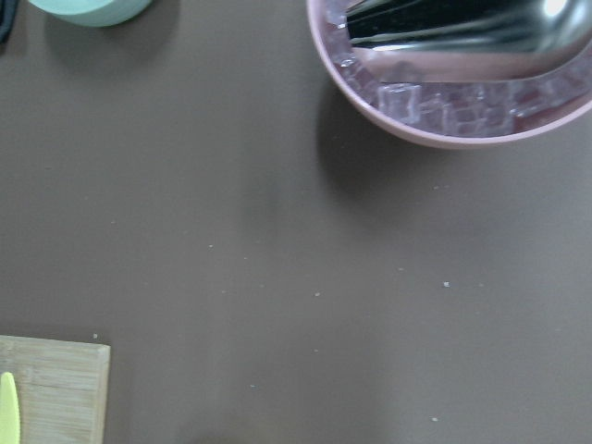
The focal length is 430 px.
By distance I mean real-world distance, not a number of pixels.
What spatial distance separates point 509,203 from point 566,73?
10.1 centimetres

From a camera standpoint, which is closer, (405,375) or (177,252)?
(405,375)

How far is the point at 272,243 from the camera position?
1.146 feet

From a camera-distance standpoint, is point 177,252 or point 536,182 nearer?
point 536,182

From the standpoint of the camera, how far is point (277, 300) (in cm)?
34.4

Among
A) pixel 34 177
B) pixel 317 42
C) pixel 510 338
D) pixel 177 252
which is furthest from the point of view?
pixel 34 177

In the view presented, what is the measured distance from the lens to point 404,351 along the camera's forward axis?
32.4 cm

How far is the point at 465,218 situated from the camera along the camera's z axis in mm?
328

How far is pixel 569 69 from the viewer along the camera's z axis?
258 millimetres

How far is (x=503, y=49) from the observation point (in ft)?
0.81

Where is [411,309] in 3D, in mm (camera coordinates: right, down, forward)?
(87, 68, 327)

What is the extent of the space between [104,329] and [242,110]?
22.1 centimetres

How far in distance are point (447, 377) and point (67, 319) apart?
31.5cm

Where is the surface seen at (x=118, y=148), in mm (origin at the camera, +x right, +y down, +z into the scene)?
(-159, -64, 381)

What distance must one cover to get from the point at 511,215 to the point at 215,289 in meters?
0.24

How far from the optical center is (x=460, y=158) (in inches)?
13.12

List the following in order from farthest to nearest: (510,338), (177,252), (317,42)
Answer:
1. (177,252)
2. (510,338)
3. (317,42)

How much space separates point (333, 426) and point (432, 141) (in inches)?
8.81

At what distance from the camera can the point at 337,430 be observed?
325 mm

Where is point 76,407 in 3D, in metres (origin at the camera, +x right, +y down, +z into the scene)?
(-0.177, 0.150, 0.342)

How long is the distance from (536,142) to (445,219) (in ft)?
0.29

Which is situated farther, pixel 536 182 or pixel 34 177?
pixel 34 177

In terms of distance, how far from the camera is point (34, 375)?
35.0 cm
